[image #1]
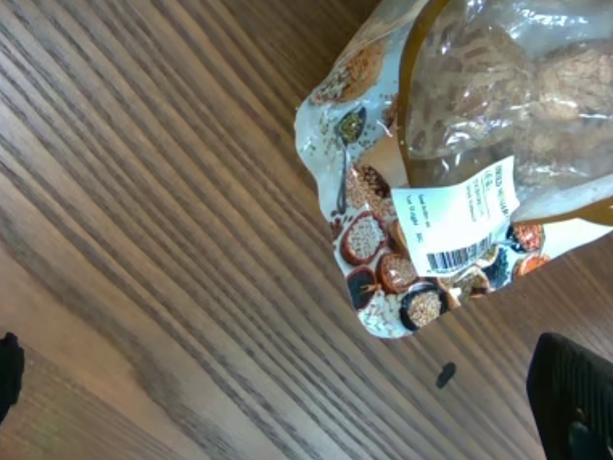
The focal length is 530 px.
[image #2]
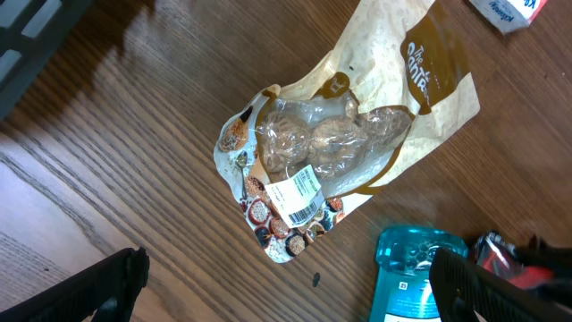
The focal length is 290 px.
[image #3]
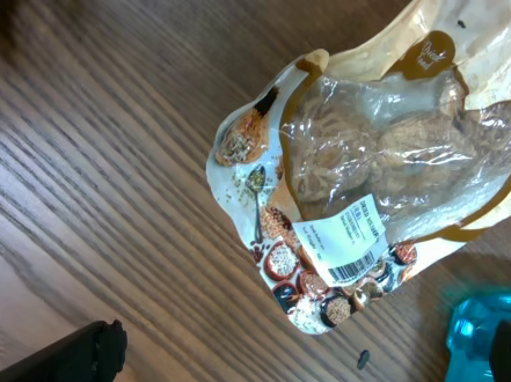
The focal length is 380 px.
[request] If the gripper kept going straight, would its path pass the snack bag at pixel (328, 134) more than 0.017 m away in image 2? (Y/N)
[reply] Y.
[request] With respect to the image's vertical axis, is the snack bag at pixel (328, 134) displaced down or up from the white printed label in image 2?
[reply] Up.
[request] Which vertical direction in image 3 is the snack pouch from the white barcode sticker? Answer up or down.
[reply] Up.
